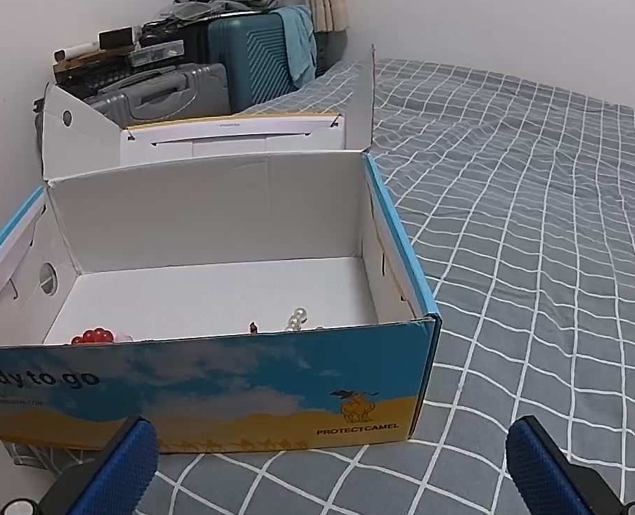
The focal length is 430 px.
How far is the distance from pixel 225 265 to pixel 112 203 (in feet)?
0.452

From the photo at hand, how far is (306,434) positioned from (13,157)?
0.980 meters

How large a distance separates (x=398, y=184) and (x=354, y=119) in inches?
6.17

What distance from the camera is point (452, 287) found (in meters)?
0.412

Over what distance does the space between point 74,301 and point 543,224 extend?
1.935ft

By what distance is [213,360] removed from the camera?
0.216 m

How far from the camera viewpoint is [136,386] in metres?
0.225

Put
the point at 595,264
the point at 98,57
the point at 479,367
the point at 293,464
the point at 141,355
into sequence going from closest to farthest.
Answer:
the point at 141,355, the point at 293,464, the point at 479,367, the point at 595,264, the point at 98,57

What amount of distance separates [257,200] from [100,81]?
27.52 inches

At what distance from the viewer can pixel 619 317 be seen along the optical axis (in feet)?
1.208

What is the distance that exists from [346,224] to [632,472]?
13.67 inches

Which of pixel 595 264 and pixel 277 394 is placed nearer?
pixel 277 394

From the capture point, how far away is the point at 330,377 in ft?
0.759

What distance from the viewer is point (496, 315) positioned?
1.229ft

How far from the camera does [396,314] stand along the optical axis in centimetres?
29.9

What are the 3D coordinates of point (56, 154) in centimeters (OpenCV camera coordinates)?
(-28.9, -12.1, 41.0)

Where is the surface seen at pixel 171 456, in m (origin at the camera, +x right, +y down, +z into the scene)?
(-0.106, 0.139, 0.273)

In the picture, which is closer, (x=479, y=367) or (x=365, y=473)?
(x=365, y=473)

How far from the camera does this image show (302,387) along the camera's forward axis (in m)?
0.234

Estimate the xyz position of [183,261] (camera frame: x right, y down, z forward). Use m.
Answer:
(-0.143, 0.002, 0.449)

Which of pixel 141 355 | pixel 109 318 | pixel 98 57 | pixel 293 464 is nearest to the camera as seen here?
pixel 141 355

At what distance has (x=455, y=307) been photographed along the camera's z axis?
0.385 m

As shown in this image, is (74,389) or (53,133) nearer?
(74,389)
